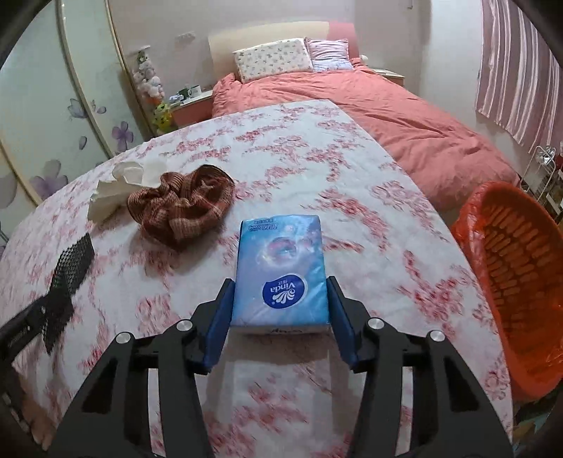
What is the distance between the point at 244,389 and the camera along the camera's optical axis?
9.1 cm

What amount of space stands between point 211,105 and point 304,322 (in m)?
1.93

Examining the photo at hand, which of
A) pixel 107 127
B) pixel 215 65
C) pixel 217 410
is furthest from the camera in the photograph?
pixel 215 65

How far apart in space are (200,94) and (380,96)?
1529mm

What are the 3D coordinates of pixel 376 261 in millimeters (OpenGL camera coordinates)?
(62, -21, -131)

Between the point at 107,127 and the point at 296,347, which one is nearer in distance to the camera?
the point at 296,347

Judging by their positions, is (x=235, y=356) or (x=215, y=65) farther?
(x=215, y=65)

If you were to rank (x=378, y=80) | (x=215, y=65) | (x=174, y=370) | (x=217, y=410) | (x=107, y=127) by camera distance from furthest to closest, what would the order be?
(x=215, y=65) > (x=378, y=80) > (x=107, y=127) > (x=217, y=410) > (x=174, y=370)

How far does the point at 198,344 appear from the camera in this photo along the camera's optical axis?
65mm

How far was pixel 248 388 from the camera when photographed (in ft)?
0.30

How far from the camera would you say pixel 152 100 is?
1.50m

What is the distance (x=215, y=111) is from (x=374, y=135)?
977mm

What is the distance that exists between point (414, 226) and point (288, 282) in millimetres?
109

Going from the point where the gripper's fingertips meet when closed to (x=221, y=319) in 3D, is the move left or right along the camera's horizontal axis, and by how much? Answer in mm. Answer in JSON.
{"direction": "left", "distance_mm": 26}

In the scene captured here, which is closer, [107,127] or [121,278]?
[121,278]

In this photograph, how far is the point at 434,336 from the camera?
0.06 meters

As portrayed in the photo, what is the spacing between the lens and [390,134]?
2.375 ft

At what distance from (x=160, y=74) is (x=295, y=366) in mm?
2390

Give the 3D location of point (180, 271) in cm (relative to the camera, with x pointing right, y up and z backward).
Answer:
(-7.3, -3.1, -14.3)

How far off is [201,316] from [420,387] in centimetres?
8.7

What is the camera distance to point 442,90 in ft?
5.48

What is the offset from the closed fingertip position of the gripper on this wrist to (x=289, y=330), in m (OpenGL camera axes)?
(0.003, -0.012, 0.032)

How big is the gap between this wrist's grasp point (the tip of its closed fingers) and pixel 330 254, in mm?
38

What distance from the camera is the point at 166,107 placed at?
5.195 feet

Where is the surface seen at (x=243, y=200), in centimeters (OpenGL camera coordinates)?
(-3.2, 2.5, -18.2)

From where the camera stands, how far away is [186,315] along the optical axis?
0.12 m

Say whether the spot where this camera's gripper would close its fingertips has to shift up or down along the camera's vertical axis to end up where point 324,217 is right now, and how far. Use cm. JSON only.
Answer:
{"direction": "up", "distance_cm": 4.5}
